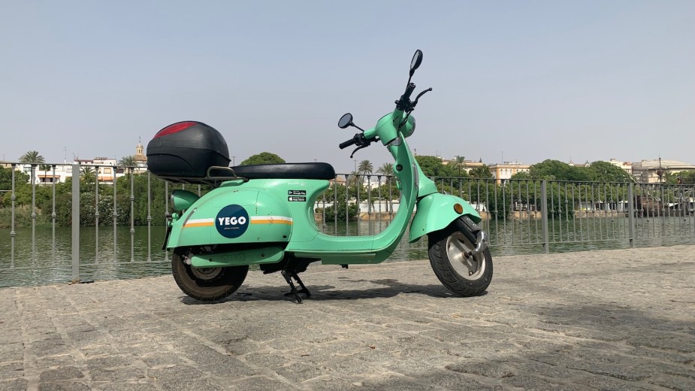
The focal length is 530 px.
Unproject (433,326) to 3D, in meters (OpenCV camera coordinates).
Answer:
(0.51, 0.78, 3.14)

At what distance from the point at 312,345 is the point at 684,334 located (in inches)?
78.4

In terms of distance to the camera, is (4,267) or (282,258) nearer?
(282,258)

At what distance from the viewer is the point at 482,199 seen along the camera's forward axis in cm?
955

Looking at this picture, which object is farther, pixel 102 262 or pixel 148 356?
pixel 102 262

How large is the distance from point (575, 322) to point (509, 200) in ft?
22.7

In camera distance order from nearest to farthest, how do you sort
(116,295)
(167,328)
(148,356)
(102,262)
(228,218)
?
(148,356), (167,328), (228,218), (116,295), (102,262)

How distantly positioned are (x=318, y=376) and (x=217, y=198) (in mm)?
2137

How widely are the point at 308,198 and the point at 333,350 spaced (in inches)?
69.1

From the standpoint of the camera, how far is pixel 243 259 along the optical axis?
4031mm

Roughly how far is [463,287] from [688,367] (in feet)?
6.61

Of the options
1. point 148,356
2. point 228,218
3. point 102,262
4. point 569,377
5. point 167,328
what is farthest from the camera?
point 102,262

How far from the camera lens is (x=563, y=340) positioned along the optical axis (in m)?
2.75

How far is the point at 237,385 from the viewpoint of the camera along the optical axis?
6.91 ft

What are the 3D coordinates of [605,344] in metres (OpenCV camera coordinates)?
(1.29, 0.74, 2.63)

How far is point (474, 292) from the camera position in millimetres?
4199

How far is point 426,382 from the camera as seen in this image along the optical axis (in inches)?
81.6

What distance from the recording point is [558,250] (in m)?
10.0

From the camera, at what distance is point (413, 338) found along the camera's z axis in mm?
2832

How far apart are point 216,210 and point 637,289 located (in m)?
3.67

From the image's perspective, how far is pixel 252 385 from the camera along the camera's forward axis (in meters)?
2.10

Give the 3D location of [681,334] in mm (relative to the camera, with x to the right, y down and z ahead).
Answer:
(1786, 742, 2828)

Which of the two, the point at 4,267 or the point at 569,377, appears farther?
the point at 4,267
